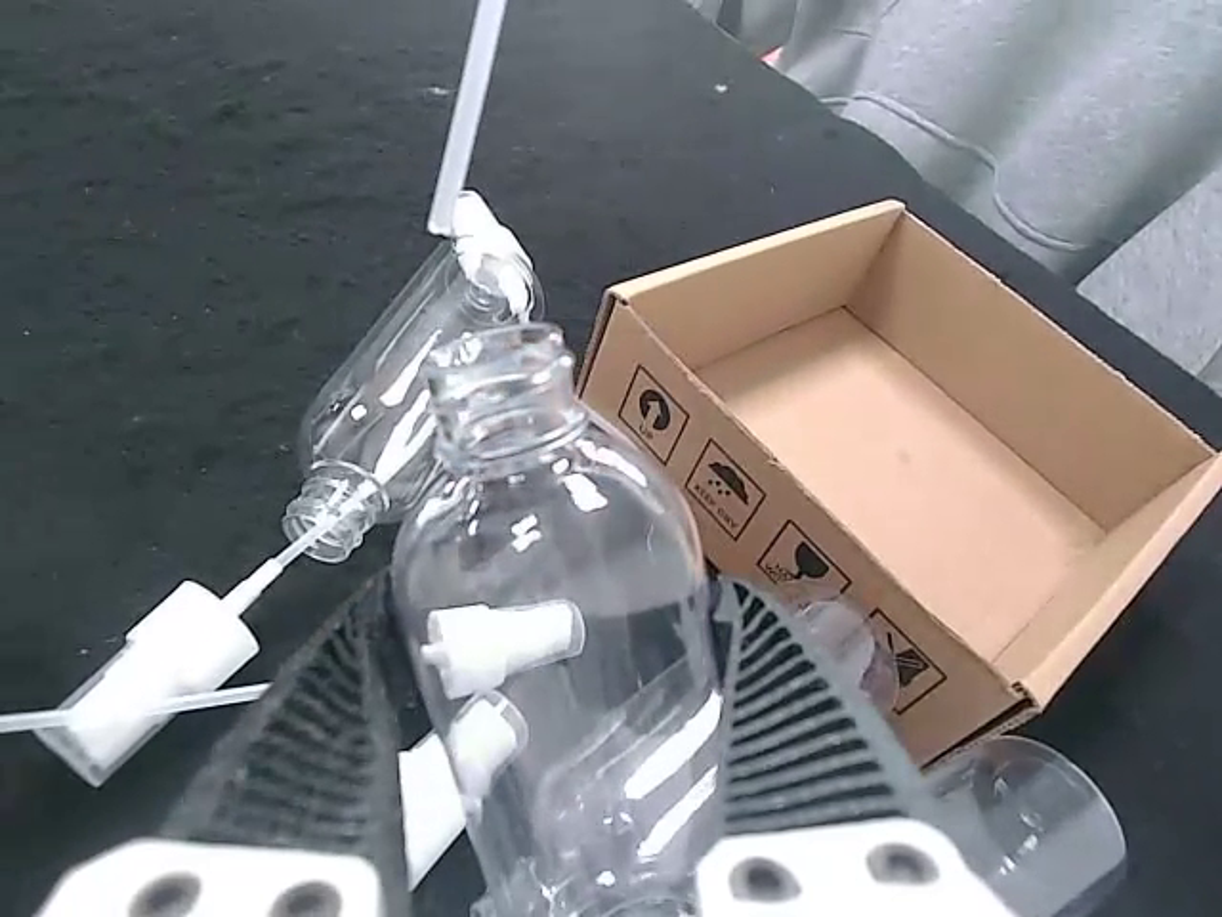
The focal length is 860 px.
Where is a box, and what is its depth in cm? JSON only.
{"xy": [917, 442], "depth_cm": 33.7}
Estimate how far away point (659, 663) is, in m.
0.116
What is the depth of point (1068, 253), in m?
0.598
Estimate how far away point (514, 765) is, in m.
0.116
